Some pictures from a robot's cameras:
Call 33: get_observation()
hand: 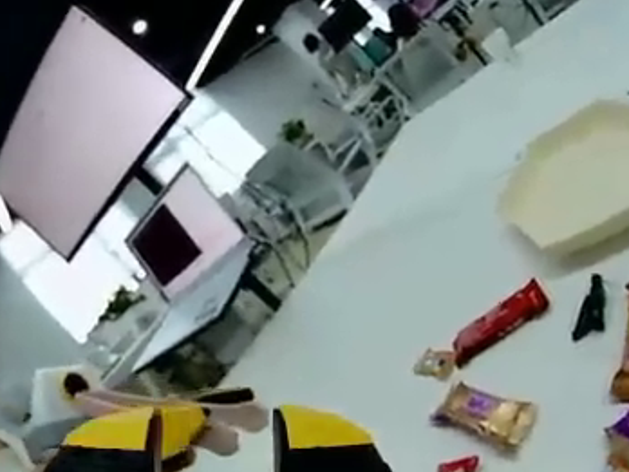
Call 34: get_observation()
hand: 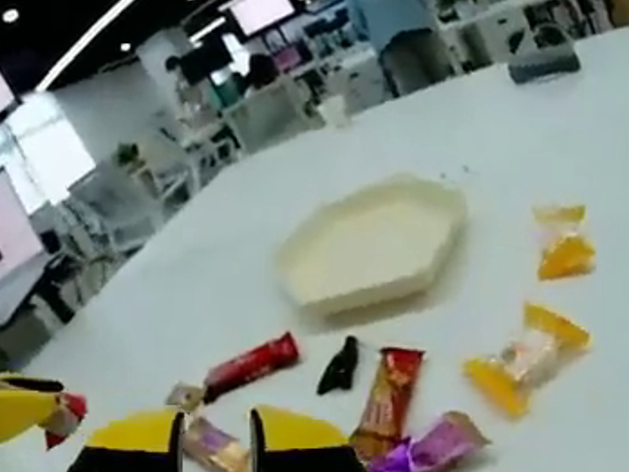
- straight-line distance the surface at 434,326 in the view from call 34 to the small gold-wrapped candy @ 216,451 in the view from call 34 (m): 0.2
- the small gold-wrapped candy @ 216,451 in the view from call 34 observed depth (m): 0.2
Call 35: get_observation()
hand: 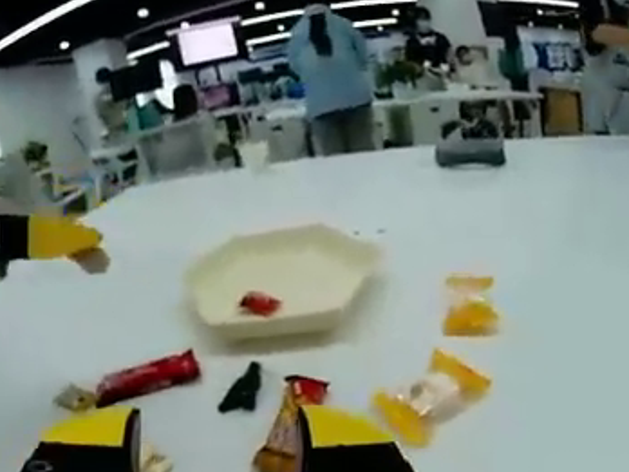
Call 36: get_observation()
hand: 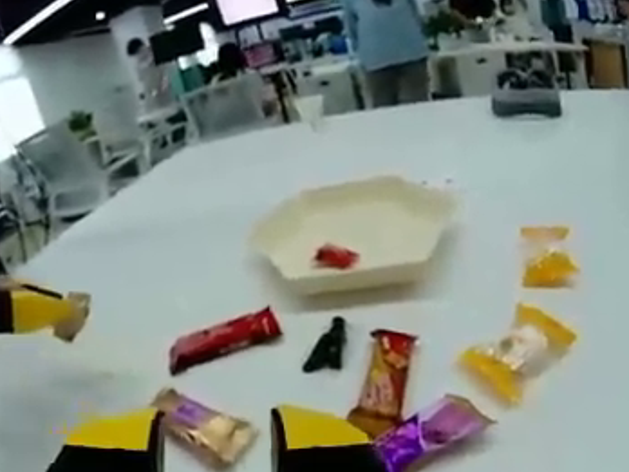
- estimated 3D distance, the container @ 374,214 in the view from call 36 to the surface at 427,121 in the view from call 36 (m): 0.5
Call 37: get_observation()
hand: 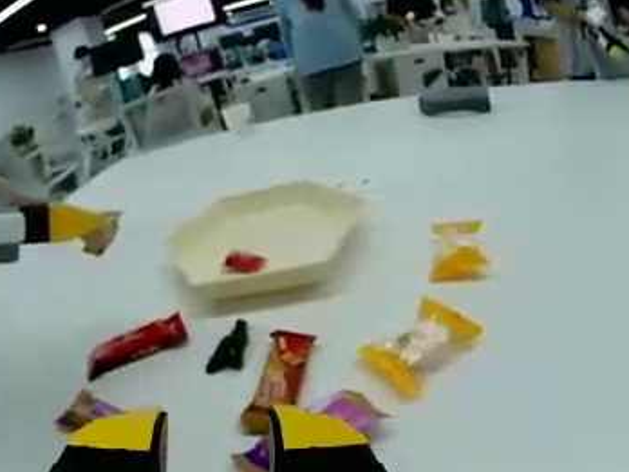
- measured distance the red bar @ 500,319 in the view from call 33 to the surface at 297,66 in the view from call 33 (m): 5.8
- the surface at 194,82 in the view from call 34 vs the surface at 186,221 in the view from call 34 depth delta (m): 2.8
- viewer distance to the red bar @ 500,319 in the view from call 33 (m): 0.3
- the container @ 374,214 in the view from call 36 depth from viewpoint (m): 0.4
